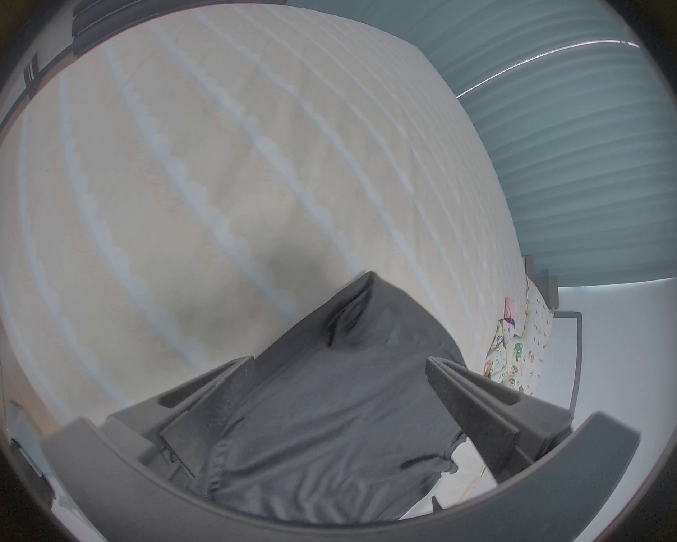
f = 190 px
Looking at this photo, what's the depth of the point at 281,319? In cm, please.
14.7 centimeters

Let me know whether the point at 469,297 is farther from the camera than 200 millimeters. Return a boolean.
True

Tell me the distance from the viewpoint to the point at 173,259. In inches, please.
4.2 inches

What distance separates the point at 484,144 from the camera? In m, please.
0.882 meters

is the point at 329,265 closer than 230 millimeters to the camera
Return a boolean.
True

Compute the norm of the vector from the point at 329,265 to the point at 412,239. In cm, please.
13.4 centimeters

